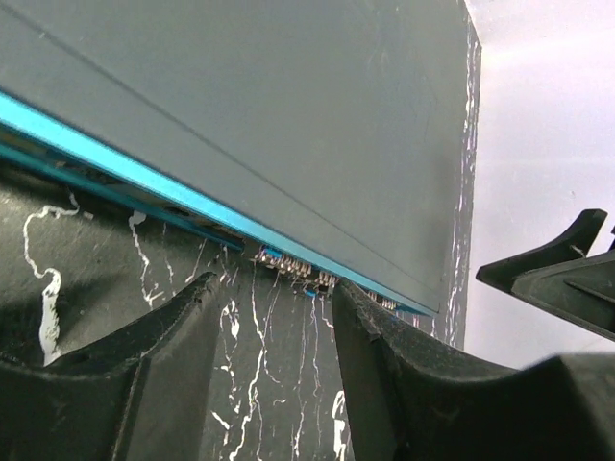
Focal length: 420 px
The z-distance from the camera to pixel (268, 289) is 229 mm.
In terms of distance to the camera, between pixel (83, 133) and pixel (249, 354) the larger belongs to pixel (249, 354).
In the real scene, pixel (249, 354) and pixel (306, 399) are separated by 77 mm, point to point.
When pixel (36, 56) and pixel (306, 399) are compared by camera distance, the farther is pixel (306, 399).
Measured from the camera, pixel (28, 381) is 40 mm away.
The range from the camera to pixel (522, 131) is 773 mm.
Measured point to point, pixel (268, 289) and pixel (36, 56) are 168 mm apart.
